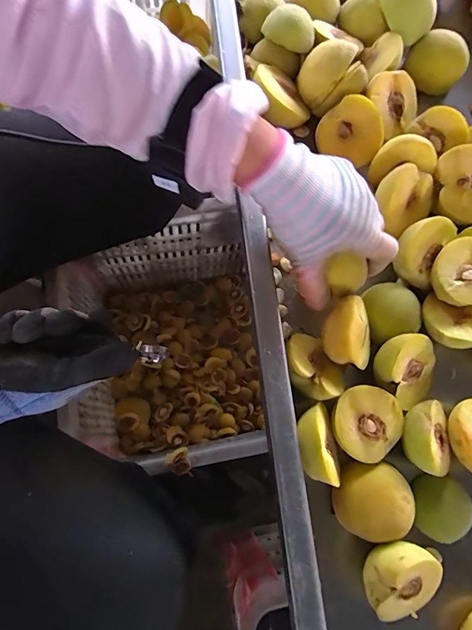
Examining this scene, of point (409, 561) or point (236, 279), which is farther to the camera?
point (236, 279)

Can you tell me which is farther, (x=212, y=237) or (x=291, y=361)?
(x=212, y=237)

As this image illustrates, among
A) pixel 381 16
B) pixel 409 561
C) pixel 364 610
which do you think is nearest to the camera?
pixel 409 561

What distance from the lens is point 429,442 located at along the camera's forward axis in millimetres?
317

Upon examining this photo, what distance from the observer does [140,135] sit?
26.9 centimetres

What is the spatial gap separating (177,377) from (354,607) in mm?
450

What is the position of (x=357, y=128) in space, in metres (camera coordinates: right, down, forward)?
(0.125, -0.192, 0.411)

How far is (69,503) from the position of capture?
29.8 cm

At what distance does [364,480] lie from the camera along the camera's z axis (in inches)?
12.63

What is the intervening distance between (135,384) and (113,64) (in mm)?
539

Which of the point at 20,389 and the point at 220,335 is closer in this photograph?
the point at 20,389

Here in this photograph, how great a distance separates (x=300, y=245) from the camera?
1.021ft

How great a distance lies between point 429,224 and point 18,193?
43.4 cm

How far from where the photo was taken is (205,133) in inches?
10.36

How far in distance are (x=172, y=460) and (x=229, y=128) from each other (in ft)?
1.159

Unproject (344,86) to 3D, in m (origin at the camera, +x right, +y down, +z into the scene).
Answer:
(0.111, -0.234, 0.410)

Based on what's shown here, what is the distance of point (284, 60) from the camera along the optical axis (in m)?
0.438

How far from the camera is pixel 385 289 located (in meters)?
0.380

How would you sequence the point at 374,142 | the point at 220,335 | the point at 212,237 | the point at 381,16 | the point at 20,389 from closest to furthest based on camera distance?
1. the point at 20,389
2. the point at 374,142
3. the point at 381,16
4. the point at 212,237
5. the point at 220,335

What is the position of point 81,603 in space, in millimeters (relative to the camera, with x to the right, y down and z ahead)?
(-113, 212, 266)

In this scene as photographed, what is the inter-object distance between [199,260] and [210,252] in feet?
0.118

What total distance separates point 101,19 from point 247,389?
0.591 m

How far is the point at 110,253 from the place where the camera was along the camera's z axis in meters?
0.616
